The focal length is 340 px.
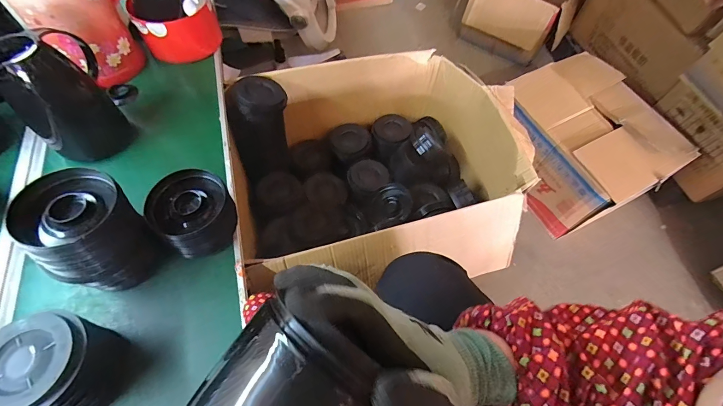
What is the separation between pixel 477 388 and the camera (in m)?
0.249

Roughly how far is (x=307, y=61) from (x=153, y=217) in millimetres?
1564

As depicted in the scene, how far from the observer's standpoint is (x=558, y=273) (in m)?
1.421

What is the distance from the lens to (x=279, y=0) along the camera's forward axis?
3.875ft

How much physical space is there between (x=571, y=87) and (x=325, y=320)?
1.504 meters

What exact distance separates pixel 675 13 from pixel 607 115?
54.3 cm

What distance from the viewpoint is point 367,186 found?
96.9 cm

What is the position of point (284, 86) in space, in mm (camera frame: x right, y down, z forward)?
(-203, -307, 914)

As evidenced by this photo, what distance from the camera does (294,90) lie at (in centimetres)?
93.7

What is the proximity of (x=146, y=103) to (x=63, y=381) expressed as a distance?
0.576 metres

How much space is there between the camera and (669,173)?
1.238 metres

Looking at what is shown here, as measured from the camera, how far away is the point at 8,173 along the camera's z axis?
0.641m

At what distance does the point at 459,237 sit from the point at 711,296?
150.2 centimetres

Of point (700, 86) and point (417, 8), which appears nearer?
point (700, 86)

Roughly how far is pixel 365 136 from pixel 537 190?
0.835 metres

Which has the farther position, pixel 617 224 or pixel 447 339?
pixel 617 224

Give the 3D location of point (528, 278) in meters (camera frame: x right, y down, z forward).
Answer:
(0.689, 0.310, 1.418)

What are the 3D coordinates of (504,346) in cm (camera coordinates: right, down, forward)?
(11.3, 11.3, 27.2)

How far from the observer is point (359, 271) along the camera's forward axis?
0.681 meters

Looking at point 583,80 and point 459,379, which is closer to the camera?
point 459,379

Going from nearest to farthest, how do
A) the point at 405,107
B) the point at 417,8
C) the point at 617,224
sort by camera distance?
the point at 405,107 < the point at 617,224 < the point at 417,8

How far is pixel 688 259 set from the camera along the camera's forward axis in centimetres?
149.4

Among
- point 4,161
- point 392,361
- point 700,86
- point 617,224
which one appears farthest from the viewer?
point 617,224
